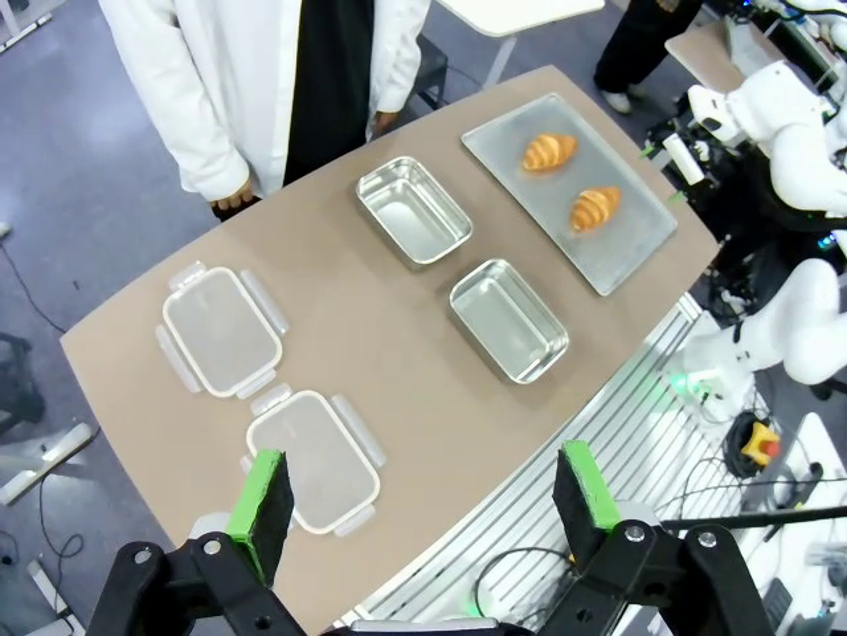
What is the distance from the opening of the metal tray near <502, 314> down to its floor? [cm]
Approximately 5.1 centimeters

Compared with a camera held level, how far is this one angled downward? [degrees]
Approximately 68 degrees

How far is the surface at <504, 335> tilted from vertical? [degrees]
Approximately 89 degrees

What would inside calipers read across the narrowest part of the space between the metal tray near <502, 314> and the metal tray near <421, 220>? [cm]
Approximately 5.3 centimeters

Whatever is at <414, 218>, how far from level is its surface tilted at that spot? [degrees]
Approximately 1 degree

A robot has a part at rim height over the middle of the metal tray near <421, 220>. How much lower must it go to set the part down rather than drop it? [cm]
Approximately 4.9 centimeters

